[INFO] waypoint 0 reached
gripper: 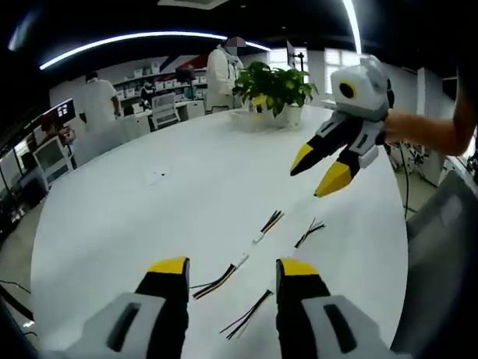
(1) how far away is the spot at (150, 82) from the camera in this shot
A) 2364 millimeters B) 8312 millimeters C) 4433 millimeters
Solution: C
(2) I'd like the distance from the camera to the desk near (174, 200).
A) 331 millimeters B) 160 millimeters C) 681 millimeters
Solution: A
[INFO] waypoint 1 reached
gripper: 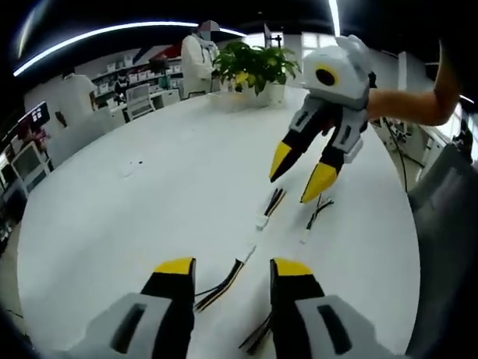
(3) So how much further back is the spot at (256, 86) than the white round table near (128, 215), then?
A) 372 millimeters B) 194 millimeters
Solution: A
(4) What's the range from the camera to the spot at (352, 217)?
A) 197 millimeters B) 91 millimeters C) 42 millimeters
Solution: A
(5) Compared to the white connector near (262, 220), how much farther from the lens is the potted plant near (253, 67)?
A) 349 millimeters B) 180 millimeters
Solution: A
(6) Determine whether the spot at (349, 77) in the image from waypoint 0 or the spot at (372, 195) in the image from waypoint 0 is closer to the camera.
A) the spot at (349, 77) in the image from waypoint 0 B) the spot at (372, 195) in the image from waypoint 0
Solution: A
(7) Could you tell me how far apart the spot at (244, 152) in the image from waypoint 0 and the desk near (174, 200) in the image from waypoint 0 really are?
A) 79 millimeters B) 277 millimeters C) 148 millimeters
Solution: B
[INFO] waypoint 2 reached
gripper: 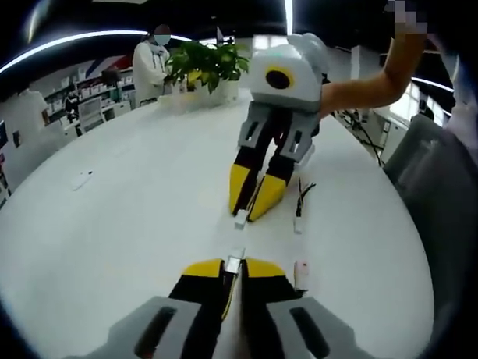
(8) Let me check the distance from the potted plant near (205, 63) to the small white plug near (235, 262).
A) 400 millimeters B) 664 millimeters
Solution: B
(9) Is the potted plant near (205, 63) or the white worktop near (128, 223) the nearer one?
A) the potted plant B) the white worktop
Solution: B
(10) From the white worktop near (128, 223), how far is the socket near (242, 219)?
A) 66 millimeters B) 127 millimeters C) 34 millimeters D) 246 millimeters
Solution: B
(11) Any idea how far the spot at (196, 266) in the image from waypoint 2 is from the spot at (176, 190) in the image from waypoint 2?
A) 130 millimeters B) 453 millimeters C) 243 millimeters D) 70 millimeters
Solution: A
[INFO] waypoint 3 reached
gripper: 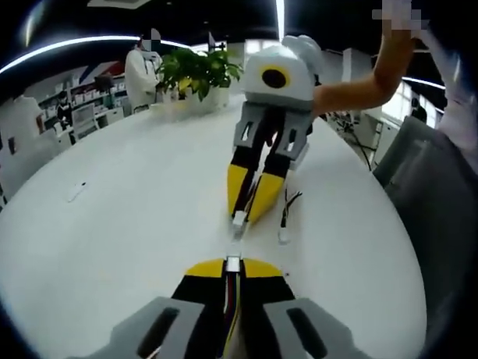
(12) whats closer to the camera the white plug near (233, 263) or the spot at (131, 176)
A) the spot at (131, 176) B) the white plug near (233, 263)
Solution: B
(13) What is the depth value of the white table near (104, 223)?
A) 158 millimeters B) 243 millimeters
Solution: A
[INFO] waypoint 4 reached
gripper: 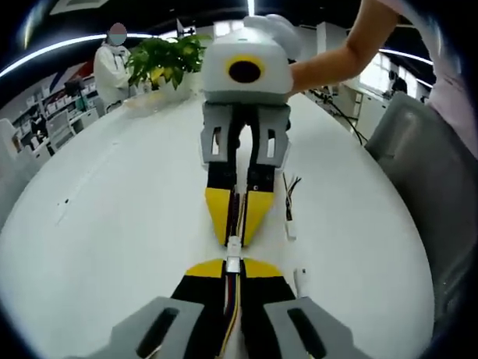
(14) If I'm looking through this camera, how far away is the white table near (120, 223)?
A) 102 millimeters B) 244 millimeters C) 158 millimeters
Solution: C
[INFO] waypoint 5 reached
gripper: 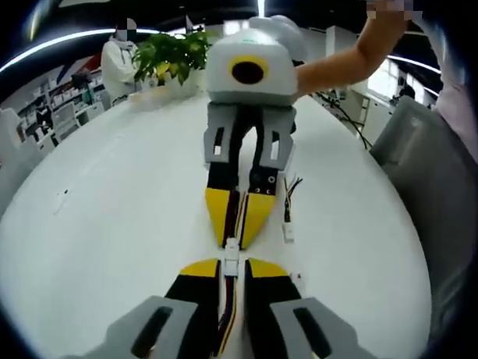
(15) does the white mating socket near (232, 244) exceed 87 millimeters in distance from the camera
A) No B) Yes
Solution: B
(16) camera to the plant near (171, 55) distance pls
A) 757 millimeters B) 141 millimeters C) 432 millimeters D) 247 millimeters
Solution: C
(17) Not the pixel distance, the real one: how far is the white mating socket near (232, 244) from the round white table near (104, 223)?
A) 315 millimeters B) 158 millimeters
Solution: B
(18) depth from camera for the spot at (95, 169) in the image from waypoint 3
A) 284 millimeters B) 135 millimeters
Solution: A
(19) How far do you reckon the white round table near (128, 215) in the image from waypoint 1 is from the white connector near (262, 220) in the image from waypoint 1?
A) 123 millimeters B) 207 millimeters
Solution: B
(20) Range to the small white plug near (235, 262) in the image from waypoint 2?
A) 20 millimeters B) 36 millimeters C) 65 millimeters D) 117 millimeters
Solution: D
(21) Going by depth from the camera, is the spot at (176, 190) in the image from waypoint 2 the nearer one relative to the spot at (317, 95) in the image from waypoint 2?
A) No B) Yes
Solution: A
